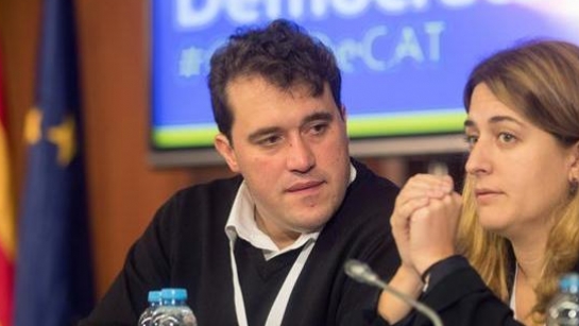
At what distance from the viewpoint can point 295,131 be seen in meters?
6.17

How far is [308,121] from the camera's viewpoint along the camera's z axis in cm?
618

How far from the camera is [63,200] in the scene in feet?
31.6

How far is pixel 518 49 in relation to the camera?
560cm

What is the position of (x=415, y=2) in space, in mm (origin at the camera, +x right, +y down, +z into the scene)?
(401, -509, 8739)

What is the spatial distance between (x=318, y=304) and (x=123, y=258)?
454cm

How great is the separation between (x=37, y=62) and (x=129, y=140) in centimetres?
70

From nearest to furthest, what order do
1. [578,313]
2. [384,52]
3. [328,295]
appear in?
[578,313] < [328,295] < [384,52]

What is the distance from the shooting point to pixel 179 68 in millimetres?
9421

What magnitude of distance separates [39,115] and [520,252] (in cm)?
438

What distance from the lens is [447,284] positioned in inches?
195

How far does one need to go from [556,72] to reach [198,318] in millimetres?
1310

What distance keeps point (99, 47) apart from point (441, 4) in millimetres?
2237

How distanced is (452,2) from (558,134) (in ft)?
10.7

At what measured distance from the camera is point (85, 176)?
9878 mm

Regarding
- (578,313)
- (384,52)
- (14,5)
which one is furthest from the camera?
(14,5)

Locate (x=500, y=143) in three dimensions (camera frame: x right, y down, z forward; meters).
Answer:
(0.42, -0.04, 5.44)

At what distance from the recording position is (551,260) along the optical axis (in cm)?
530

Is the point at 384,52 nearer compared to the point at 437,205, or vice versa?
the point at 437,205

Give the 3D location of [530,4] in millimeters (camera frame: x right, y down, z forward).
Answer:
(737, -484, 8414)

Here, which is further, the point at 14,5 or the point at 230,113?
the point at 14,5

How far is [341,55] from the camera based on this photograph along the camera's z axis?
29.2ft

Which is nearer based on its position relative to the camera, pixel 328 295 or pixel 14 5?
pixel 328 295
